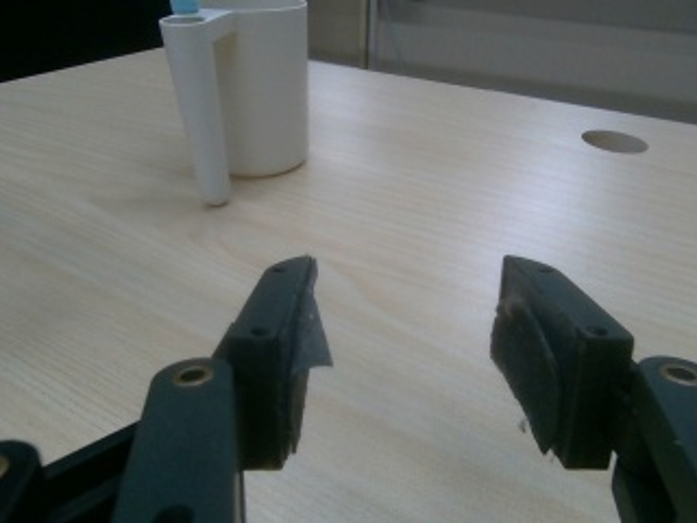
1. the depth at the point at (88, 88)?
Options: 0.458 metres | 0.937 metres | 0.224 metres | 0.110 metres
0.458 metres
2. Between the point at (282, 502) and the point at (682, 55), how far is it?
Options: 6.235 metres | 0.784 metres | 1.565 metres | 3.123 metres
1.565 metres
3. Measure how far the point at (621, 240) and the white cup near (255, 92) are from each other.
Options: 0.321 metres | 0.220 metres
0.220 metres
4. Please estimate how far the point at (79, 317) lies from the point at (310, 319).
Options: 0.153 metres | 0.098 metres
0.153 metres
